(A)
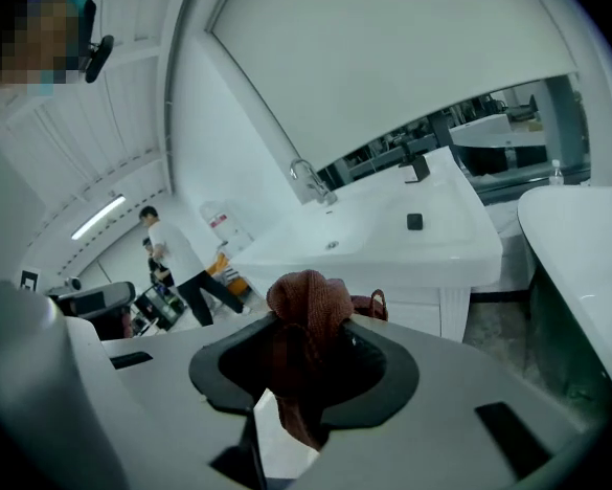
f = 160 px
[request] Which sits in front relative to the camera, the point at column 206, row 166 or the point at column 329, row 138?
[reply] the point at column 329, row 138
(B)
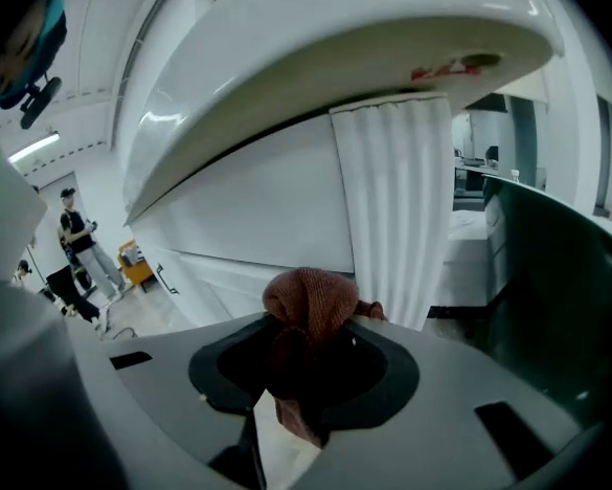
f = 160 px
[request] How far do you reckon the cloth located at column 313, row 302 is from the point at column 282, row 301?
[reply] 1.8 centimetres
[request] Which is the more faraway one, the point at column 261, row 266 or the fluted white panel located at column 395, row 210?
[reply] the point at column 261, row 266
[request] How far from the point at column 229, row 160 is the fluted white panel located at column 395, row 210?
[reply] 9.9 centimetres
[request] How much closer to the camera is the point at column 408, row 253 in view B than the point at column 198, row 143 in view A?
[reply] 116.2 centimetres
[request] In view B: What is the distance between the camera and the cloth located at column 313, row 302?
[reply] 9.0 centimetres
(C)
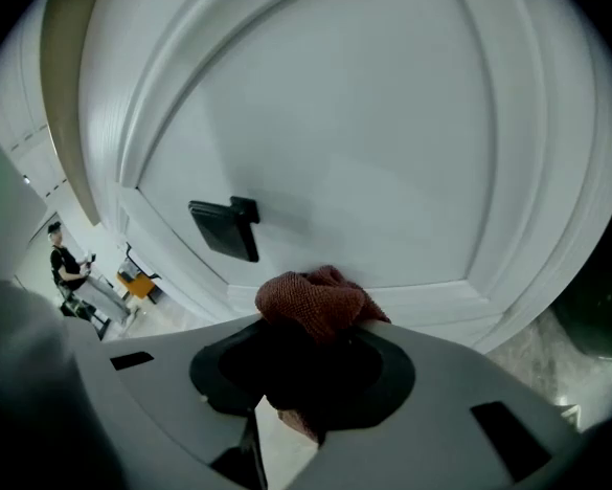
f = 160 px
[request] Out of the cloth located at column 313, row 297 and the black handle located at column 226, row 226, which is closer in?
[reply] the black handle
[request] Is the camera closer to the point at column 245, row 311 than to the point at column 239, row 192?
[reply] no
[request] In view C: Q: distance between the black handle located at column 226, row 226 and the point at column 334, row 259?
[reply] 5.5 centimetres
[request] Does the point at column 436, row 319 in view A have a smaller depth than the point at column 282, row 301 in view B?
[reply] no
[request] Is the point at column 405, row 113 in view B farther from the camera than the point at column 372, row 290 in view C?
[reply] no
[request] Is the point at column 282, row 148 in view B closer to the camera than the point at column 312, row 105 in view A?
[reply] yes
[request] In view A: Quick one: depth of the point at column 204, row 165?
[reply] 142.0 centimetres
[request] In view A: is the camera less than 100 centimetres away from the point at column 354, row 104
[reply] yes
